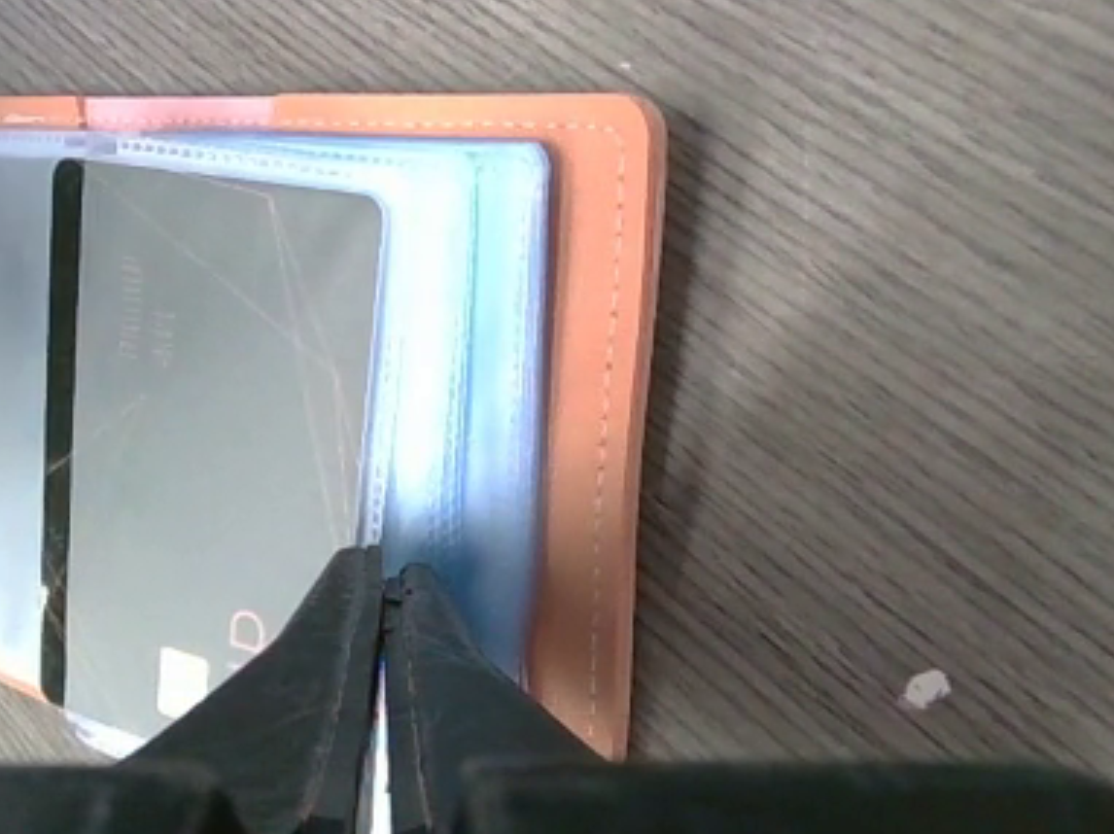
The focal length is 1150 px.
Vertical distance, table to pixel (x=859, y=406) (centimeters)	0
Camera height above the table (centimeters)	13
